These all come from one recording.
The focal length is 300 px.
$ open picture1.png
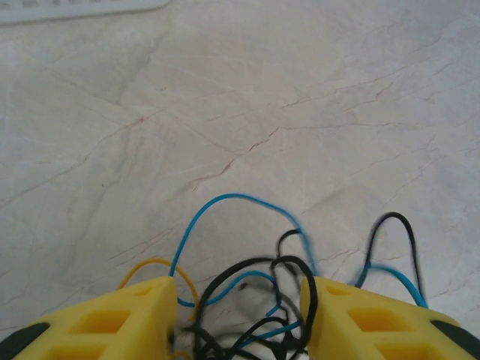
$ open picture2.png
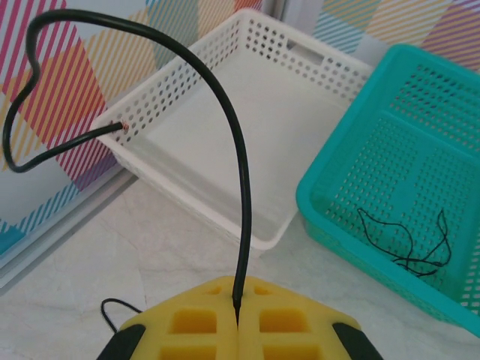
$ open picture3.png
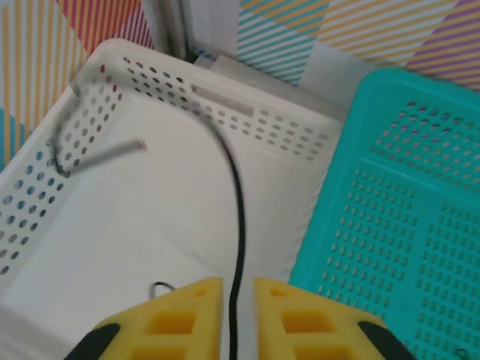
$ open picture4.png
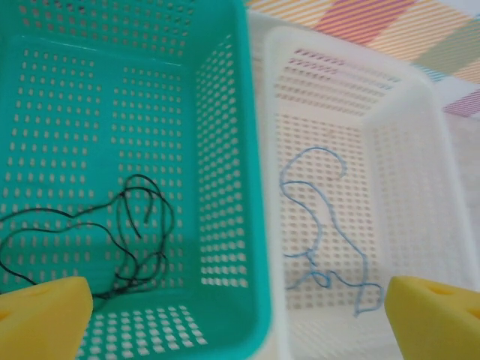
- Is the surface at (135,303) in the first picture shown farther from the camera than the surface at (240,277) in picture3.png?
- Nope
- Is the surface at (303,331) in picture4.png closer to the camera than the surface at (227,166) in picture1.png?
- Nope
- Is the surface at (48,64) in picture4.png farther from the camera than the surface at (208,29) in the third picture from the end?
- Nope
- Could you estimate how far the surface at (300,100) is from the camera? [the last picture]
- ~16.0 inches
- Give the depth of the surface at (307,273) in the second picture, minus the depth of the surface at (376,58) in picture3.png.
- 3.1 inches
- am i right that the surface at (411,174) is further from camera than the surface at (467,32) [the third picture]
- Yep
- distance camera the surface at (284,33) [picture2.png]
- ~18.6 inches
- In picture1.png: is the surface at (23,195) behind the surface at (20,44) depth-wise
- Nope
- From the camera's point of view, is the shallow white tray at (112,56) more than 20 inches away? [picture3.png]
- Nope
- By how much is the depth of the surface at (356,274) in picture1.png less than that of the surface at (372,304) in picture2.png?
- 7.4 inches
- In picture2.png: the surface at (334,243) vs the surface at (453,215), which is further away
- The surface at (453,215)
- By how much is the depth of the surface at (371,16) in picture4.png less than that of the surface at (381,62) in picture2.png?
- 2.2 inches
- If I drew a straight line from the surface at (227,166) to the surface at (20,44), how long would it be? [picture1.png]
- ~5.1 inches
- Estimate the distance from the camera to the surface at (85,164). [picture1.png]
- ~5.7 inches
